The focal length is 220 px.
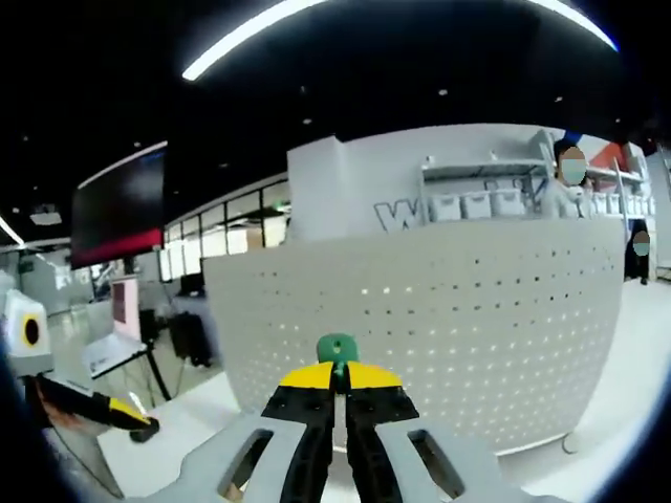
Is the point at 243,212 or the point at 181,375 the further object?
the point at 243,212

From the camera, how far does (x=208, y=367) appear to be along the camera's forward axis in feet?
6.590

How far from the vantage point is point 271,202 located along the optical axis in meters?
3.877

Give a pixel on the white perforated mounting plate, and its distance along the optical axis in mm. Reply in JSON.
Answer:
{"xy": [461, 314], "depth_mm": 213}

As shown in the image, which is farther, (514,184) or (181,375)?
(514,184)

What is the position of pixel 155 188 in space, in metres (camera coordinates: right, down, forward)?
(-0.544, -0.211, 0.465)

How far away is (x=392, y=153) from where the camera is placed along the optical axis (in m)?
2.573

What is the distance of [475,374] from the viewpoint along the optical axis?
0.207 m

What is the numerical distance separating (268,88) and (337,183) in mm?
1454

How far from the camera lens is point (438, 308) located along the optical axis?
223 millimetres

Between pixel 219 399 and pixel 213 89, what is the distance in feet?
8.430

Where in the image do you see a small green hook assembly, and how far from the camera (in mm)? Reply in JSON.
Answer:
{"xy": [338, 349], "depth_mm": 127}

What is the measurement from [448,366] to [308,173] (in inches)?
114.19

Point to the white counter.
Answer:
(629, 419)

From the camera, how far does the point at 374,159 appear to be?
266.9cm

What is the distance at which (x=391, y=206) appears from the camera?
264.6cm

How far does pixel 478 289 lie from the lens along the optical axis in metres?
0.204

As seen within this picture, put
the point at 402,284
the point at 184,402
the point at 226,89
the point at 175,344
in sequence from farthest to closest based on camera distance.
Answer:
1. the point at 175,344
2. the point at 226,89
3. the point at 184,402
4. the point at 402,284

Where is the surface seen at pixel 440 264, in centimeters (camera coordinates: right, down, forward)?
(10.8, 0.6, 21.9)

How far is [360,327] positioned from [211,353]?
8.704 ft
